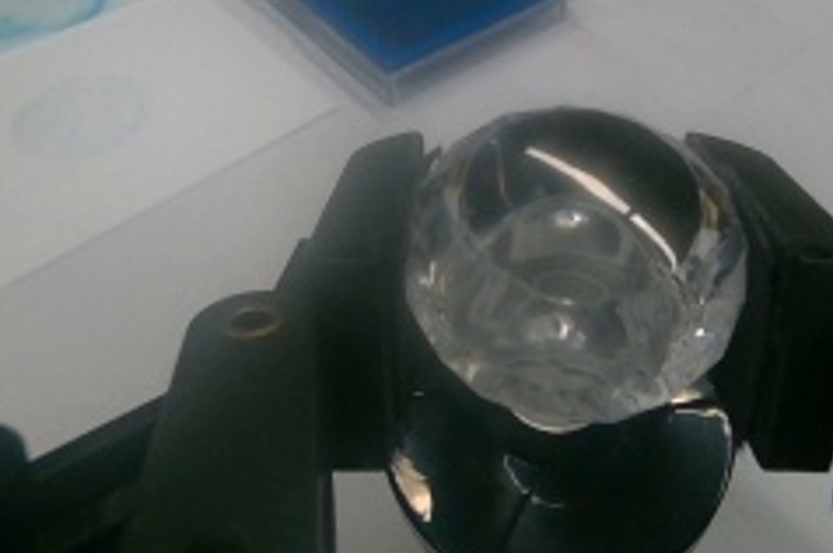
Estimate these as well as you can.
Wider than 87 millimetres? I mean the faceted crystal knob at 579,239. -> No
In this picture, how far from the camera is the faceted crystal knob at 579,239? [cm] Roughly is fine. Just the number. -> 8
